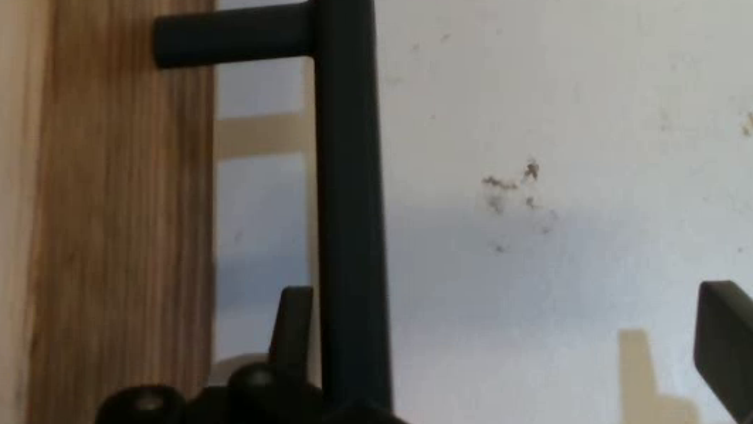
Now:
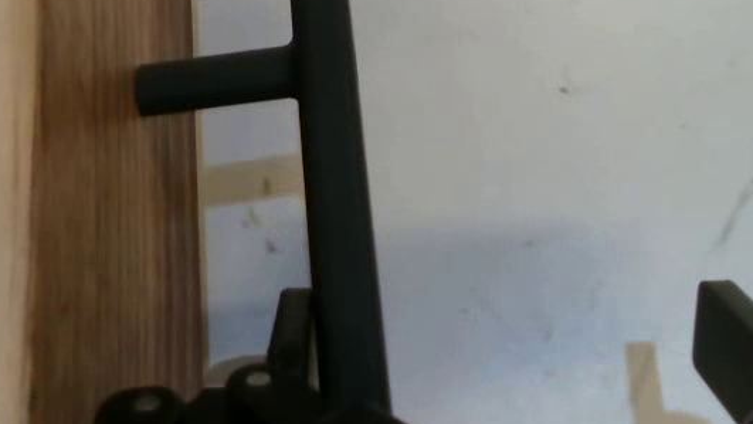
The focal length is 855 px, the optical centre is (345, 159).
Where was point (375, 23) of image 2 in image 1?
out of view
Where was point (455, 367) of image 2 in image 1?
out of view
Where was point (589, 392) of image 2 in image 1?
out of view
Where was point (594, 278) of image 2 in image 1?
out of view
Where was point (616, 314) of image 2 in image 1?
out of view
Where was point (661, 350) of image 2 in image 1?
out of view
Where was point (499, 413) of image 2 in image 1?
out of view
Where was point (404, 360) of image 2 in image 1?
out of view
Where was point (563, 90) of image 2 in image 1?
out of view
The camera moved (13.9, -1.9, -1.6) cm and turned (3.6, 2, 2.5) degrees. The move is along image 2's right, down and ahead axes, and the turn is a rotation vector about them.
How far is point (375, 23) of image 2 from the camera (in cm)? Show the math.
Same point in image 1: out of view, so can't triangulate
Depth by eye ≈ 29.1 cm
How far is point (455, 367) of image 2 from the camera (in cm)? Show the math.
Same point in image 1: out of view, so can't triangulate
Depth by eye ≈ 24.6 cm
